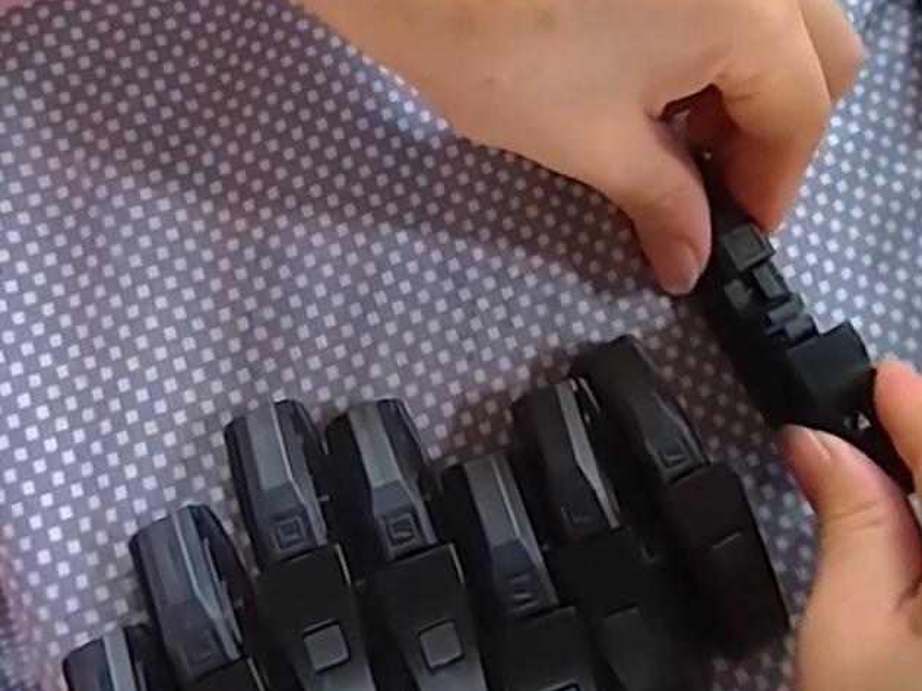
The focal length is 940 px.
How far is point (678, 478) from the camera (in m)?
0.20
